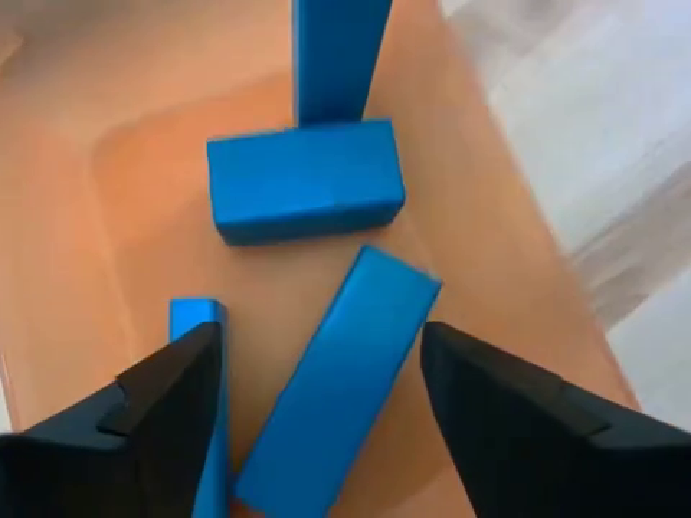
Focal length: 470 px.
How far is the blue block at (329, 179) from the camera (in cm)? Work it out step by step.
Physical span ≈ 6.0 cm
Edges: (210, 195), (399, 170)
Apparent span = sqrt((399 - 210)^2 + (195 - 170)^2) = 191 px
Depth = focal length * physical span / apparent span = 470 * 6.0 / 191 = 14.8 cm
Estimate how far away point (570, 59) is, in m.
0.18
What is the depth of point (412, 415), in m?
0.16
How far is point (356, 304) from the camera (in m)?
0.14
